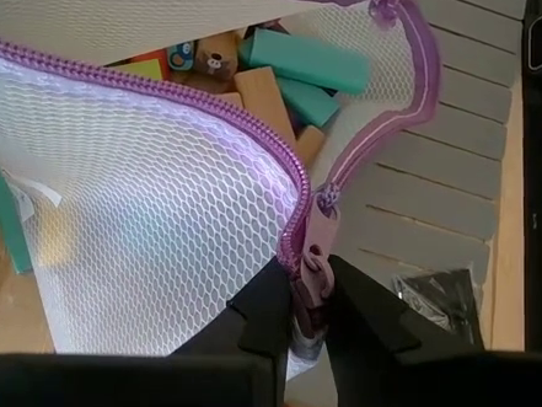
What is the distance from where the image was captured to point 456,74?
1.066 ft

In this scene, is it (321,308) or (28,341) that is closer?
(321,308)

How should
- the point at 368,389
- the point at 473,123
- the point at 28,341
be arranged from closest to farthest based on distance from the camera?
1. the point at 368,389
2. the point at 28,341
3. the point at 473,123

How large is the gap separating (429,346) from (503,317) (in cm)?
28.2

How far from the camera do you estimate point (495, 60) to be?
1.093 ft

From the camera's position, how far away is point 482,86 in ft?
1.072

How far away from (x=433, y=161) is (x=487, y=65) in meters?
0.101

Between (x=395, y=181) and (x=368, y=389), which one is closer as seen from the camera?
(x=368, y=389)

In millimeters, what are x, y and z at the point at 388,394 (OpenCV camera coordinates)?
(18, 29, 61)

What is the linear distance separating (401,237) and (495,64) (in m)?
0.173

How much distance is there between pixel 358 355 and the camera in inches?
2.91

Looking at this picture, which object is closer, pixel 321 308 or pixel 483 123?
pixel 321 308

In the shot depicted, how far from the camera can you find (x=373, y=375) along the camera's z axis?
0.068m

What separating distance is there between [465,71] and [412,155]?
9.0 centimetres

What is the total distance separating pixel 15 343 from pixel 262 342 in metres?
0.244

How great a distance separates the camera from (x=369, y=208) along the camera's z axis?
0.293 meters

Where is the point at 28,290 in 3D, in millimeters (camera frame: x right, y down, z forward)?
(-152, 55, 245)

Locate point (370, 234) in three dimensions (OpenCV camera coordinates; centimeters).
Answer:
(7.2, 2.2, 28.9)

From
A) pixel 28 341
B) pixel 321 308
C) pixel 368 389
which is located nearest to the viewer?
pixel 368 389

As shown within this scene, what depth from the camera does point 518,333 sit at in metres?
0.292

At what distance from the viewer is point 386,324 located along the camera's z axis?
0.067m

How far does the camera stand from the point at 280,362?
0.069m

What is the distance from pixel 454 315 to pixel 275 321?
0.854ft
